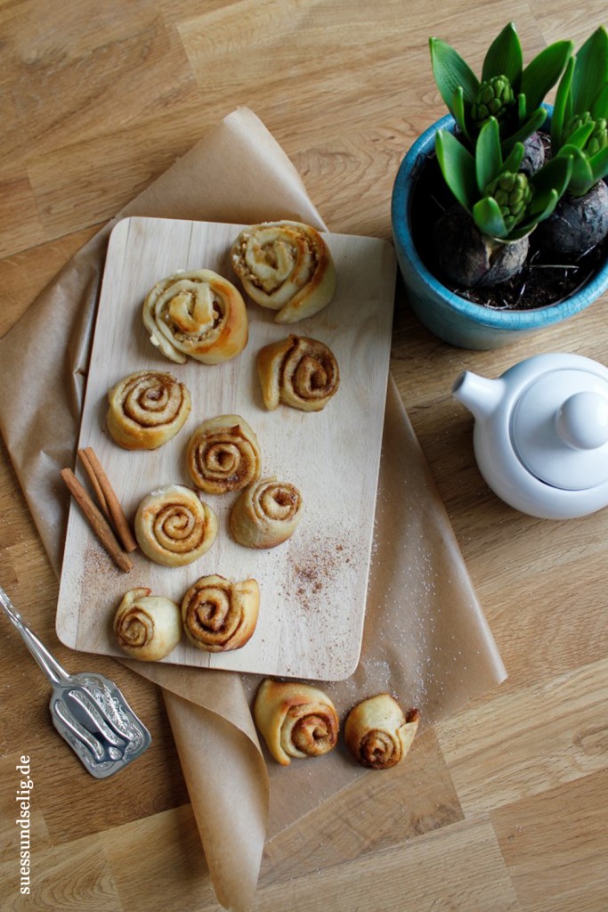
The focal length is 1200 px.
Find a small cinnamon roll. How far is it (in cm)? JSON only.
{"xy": [196, 317], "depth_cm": 89.2}
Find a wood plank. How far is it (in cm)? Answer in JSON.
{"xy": [287, 448], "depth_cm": 91.1}
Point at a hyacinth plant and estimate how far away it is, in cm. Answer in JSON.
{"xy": [491, 205], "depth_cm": 71.7}
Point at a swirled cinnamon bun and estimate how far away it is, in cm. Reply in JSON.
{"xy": [286, 268], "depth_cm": 89.3}
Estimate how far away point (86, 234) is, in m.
0.952
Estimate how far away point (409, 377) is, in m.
0.923
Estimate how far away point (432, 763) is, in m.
0.910
